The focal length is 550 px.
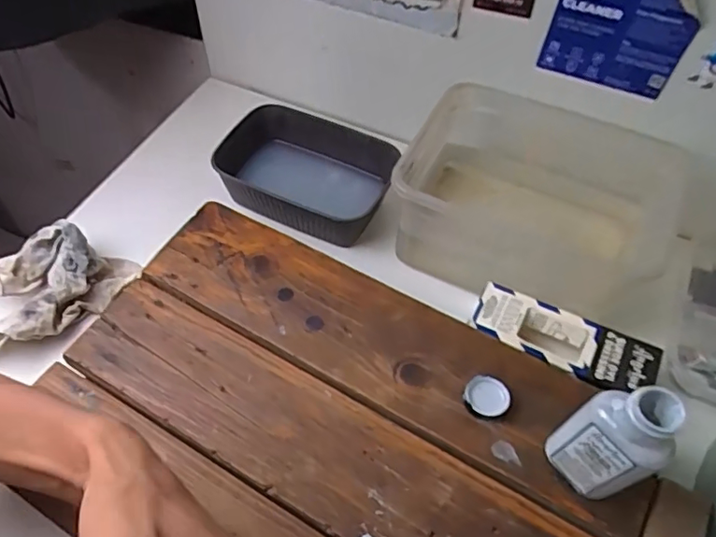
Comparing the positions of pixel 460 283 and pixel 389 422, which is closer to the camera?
pixel 389 422

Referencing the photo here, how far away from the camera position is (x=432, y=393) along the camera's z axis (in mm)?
408

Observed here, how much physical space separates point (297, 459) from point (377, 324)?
0.410 ft

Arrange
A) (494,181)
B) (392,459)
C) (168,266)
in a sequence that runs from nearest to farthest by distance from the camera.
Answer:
1. (392,459)
2. (168,266)
3. (494,181)

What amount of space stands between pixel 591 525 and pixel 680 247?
0.953ft

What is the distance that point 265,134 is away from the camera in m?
0.594

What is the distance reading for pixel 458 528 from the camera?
0.353m

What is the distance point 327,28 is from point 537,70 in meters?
0.214

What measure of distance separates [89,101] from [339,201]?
1.885ft

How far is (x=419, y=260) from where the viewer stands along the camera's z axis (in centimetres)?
51.0

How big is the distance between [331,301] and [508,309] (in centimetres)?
14.6

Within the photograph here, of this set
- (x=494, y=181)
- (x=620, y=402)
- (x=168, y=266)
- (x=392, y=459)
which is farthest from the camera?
(x=494, y=181)

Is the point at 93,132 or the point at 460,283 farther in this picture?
the point at 93,132

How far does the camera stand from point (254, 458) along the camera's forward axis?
0.371 meters

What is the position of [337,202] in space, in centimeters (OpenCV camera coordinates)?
(-2.2, -6.6, 57.5)

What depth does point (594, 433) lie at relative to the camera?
1.084 ft

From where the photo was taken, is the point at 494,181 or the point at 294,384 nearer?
the point at 294,384

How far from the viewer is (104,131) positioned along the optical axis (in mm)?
972

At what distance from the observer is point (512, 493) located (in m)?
0.369

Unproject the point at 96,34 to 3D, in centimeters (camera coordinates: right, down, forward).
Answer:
(-36.9, -32.8, 78.2)

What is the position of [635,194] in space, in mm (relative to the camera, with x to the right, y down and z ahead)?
(246, -63, 535)

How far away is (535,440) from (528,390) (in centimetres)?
3.7

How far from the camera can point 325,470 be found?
371 mm
